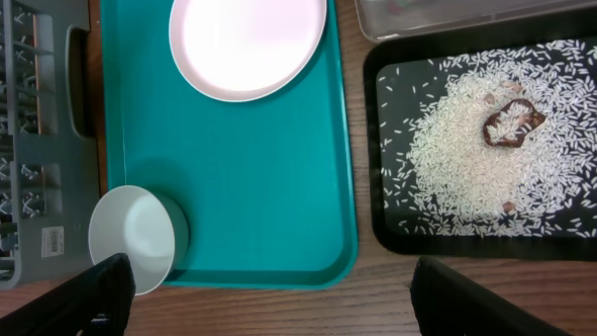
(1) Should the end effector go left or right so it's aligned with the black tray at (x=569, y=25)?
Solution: right
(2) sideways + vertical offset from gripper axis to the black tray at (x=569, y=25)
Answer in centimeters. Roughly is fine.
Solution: right 25 centimeters; up 5 centimeters
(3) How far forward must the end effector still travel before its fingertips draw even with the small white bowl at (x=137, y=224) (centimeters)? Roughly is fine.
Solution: 26 centimeters
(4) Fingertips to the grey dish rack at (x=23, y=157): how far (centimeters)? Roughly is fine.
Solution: 38 centimeters
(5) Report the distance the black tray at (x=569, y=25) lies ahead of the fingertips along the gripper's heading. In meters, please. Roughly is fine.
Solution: 0.22 meters
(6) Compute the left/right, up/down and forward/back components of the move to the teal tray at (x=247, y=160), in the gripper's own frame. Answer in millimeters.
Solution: left 27 millimeters; down 90 millimeters; forward 260 millimeters
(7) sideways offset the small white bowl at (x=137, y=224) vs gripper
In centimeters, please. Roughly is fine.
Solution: left 17 centimeters
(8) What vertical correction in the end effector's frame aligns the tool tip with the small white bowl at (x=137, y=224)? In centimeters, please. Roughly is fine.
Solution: down 18 centimeters
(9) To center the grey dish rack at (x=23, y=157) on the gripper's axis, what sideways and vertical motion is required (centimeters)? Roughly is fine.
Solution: left 27 centimeters; down 8 centimeters
